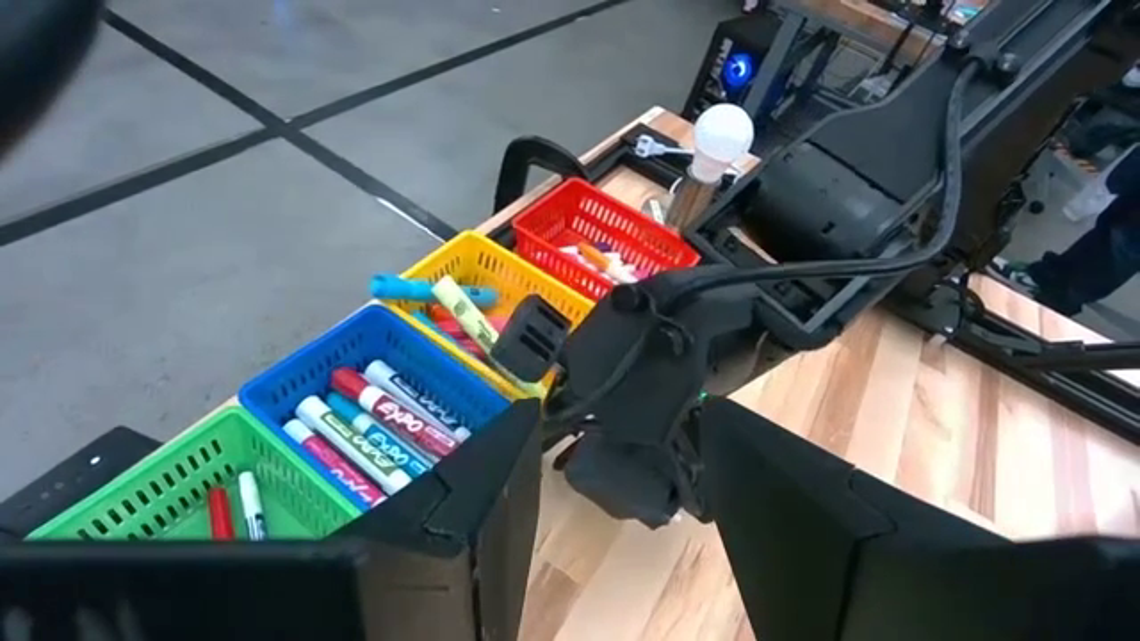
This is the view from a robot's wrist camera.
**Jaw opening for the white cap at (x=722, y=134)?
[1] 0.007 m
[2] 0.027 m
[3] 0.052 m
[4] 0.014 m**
3

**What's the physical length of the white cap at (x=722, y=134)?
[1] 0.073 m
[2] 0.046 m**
1

